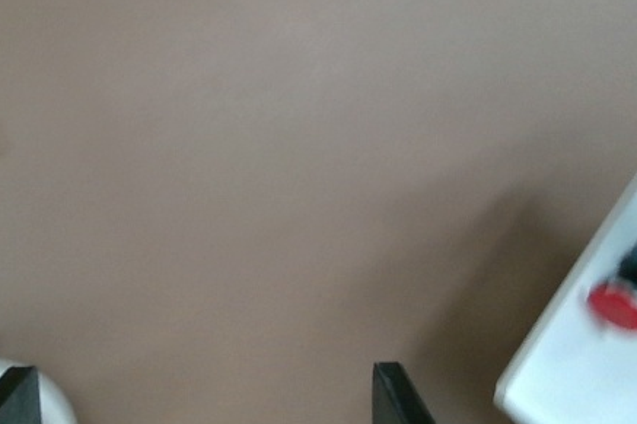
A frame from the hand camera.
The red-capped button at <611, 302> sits 0.358 m from the gripper's fingertips.
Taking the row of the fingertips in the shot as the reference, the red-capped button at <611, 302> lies above it.
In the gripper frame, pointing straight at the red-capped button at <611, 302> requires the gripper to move down.
